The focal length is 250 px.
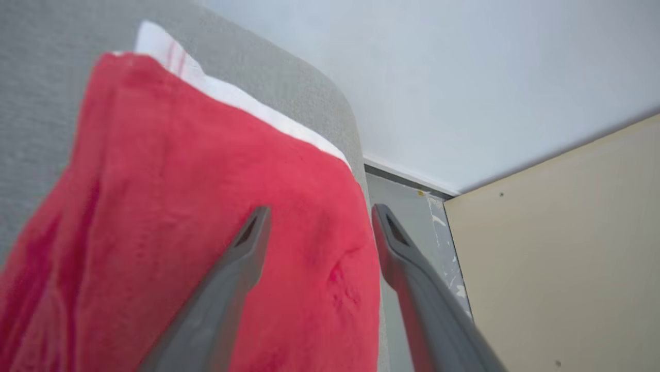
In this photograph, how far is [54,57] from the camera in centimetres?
14.7

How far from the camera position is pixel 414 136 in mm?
638

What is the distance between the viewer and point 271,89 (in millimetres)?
262

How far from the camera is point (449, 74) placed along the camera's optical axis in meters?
0.488

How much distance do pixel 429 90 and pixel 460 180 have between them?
1.363 feet

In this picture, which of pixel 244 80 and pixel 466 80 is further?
pixel 466 80

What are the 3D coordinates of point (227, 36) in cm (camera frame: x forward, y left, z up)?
(25.6, 10.6, 17.4)

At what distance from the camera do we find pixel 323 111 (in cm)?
30.6

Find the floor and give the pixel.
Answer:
(407, 206)

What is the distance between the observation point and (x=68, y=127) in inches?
5.40

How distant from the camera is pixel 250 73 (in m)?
0.252

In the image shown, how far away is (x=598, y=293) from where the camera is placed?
49.9 centimetres

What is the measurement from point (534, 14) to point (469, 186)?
559 mm

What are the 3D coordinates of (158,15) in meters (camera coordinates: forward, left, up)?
(0.212, 0.150, 0.166)

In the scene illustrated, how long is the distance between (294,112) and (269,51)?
91 millimetres

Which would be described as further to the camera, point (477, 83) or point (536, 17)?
point (477, 83)

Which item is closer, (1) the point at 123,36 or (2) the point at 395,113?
(1) the point at 123,36

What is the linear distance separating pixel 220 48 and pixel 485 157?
74.3 centimetres
